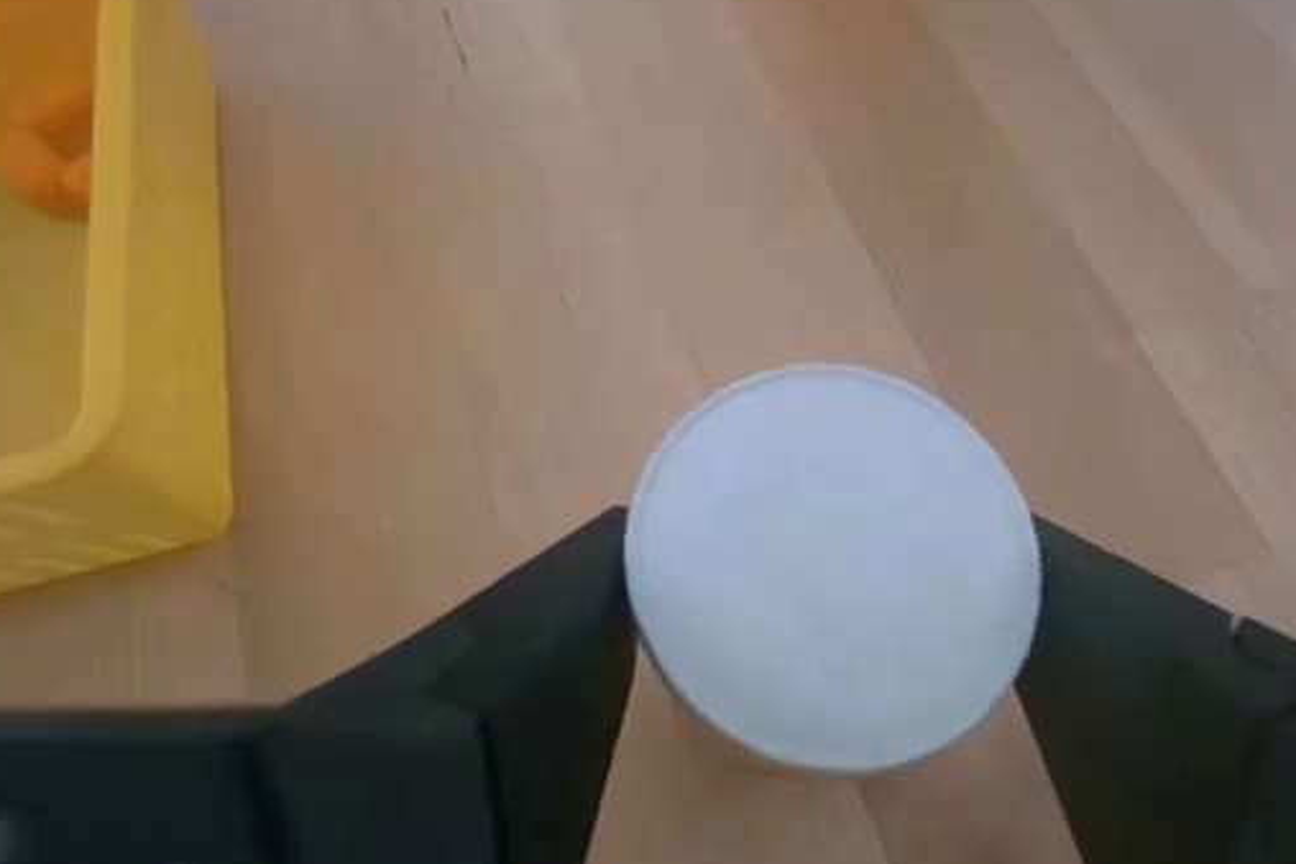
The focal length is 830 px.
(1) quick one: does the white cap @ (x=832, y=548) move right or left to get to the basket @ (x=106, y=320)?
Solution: left
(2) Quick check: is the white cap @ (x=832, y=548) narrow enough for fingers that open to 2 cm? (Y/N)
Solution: N
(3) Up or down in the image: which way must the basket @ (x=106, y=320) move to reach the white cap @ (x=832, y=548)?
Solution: down
